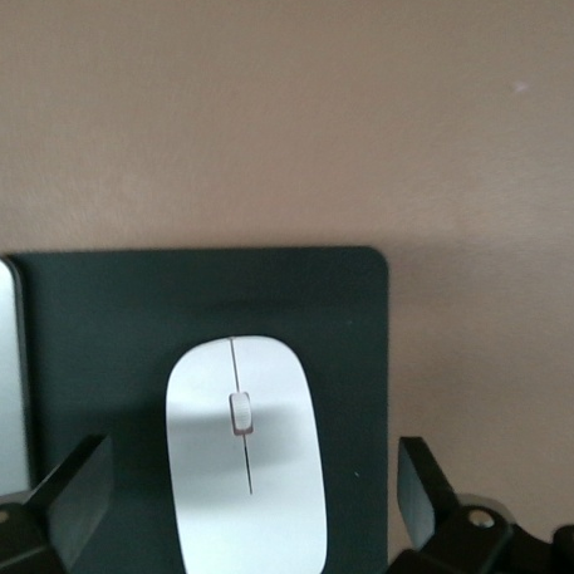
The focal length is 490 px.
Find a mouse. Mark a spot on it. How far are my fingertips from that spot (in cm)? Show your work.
Where the fingertips would meet: at (254, 462), depth ≈ 16.4 cm
Mouse: at (246, 470), depth ≈ 19.9 cm
Forward = object depth − fingertip depth = 19.9 − 16.4 = 3.5 cm
Right of the fingertips ≈ -0.5 cm
Down from the fingertips ≈ 1.6 cm
Total distance = √(forward² + right² + down²) = √(3.5² + (-0.5)² + 1.6²) = 3.9 cm
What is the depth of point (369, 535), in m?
0.224
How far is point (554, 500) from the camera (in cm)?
24.0
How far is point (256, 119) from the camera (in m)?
0.205
